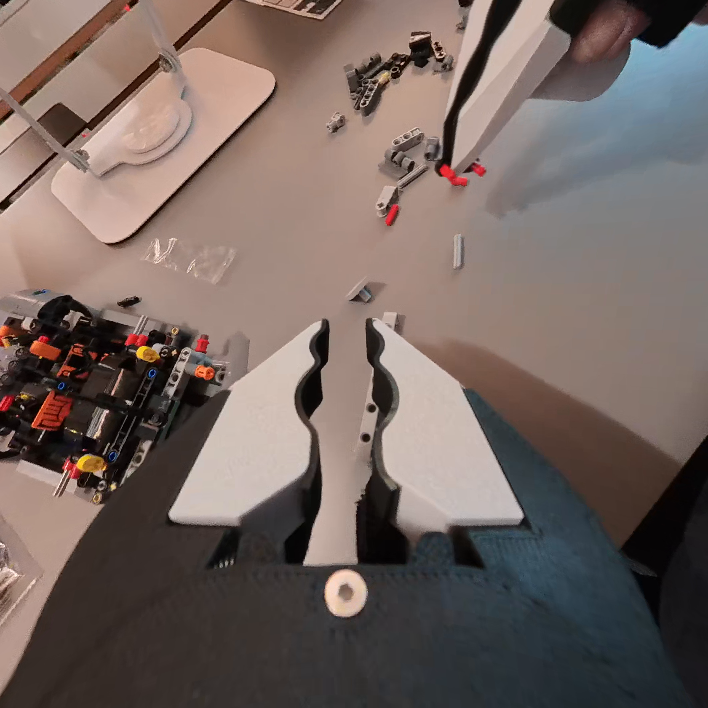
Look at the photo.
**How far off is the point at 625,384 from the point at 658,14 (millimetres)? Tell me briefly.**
The distance from the point at 658,14 to the point at 625,384 is 143 mm.

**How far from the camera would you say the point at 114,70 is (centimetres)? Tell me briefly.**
From the lens, the point at 114,70 is about 41.8 cm away.

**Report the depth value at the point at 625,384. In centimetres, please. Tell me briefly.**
The estimated depth of the point at 625,384 from the camera is 16.6 cm.

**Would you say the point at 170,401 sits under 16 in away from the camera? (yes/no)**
yes

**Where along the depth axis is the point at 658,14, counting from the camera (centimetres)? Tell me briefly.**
The point at 658,14 appears at a camera distance of 12.2 cm.

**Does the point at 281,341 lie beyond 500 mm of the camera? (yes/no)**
no

